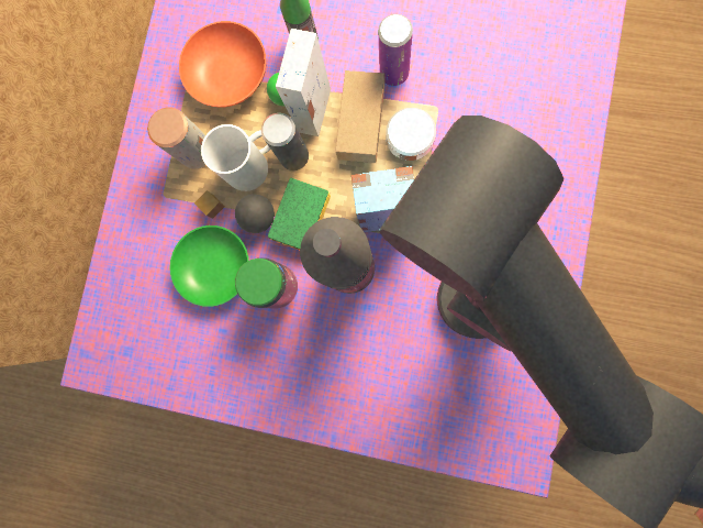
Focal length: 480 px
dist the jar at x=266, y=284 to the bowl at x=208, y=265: 18 cm
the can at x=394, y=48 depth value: 73 cm
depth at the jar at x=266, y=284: 71 cm
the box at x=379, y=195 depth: 68 cm
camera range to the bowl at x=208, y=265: 84 cm
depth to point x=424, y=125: 81 cm
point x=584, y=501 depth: 140 cm
